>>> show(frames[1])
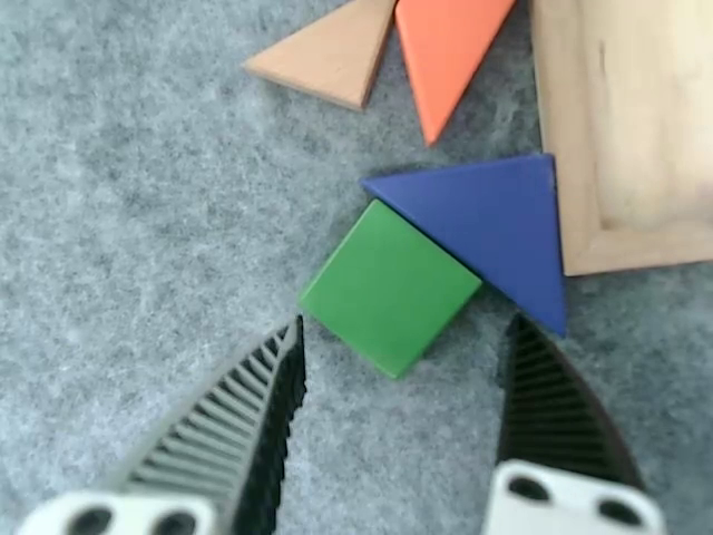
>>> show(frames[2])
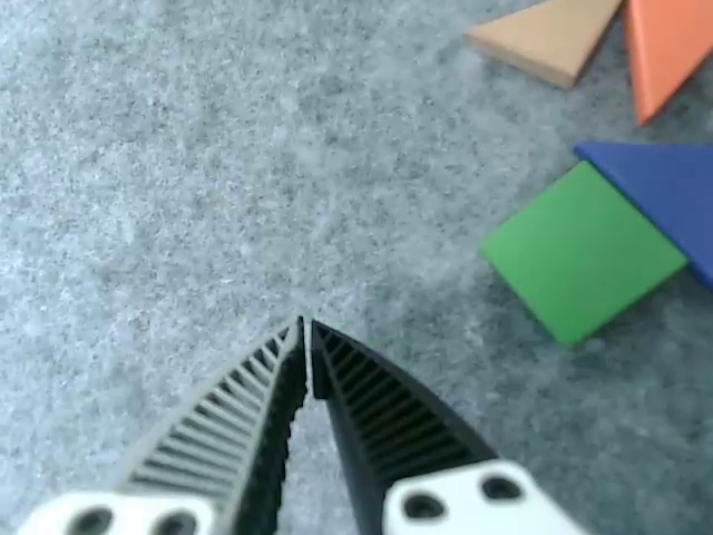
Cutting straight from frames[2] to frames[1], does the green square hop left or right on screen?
left
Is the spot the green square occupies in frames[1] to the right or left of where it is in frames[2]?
left
